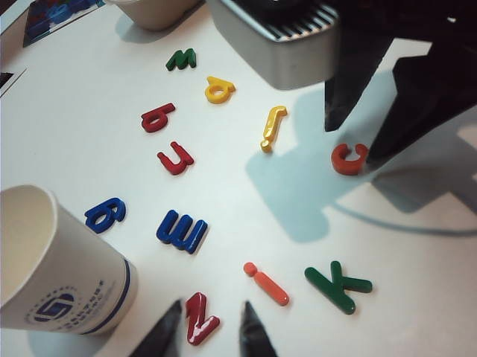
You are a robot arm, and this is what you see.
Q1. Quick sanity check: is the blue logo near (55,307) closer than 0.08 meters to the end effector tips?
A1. no

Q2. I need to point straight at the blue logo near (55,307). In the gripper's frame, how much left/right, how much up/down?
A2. 0.083 meters left, then 0.055 meters down

